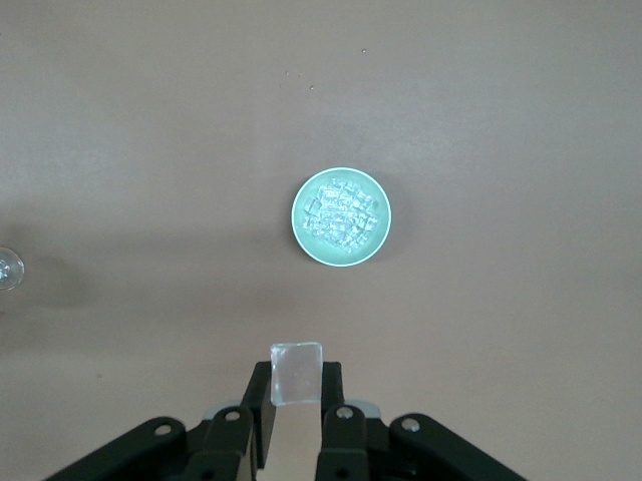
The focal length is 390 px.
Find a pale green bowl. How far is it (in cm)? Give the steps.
Position in the image: (317, 248)
Edge pixels: (341, 167), (341, 266)
Size in pixels = 266 - 167 = 99 px
Real size ≈ 13.7 cm
Distance = focal length × real size / size in pixels = 390 × 13.7 / 99 = 54.0 cm
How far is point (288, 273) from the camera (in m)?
0.595
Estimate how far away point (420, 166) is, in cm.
56.9
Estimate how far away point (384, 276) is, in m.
0.594
